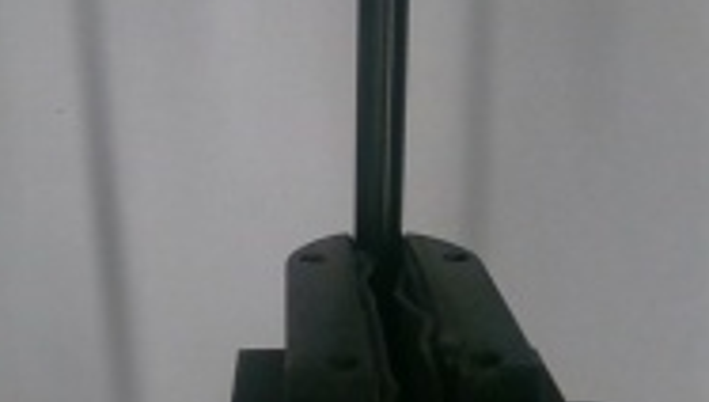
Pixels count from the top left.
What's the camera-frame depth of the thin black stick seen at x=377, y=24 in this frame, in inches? I'd say 3.9 in.
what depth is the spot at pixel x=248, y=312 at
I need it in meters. 0.211 m.
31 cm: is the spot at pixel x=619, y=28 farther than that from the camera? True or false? False
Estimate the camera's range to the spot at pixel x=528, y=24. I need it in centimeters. Maybe 20.8 cm.
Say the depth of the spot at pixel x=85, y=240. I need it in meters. Around 0.204 m.
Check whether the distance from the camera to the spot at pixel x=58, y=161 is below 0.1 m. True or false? False
